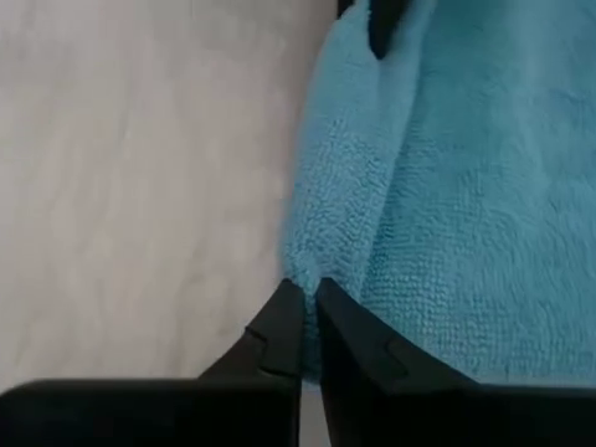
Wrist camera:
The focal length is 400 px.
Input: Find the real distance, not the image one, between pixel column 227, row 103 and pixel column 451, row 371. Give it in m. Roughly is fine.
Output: ~0.11 meters
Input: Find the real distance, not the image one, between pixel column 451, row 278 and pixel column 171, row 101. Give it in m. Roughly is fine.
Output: ~0.11 meters
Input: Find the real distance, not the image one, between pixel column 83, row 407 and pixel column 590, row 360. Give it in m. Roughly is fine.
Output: ~0.14 meters
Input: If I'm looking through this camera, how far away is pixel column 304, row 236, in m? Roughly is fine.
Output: Around 0.11 meters.
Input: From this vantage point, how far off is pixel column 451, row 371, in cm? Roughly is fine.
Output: It's about 6 centimeters away.
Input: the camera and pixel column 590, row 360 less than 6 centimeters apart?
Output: nope
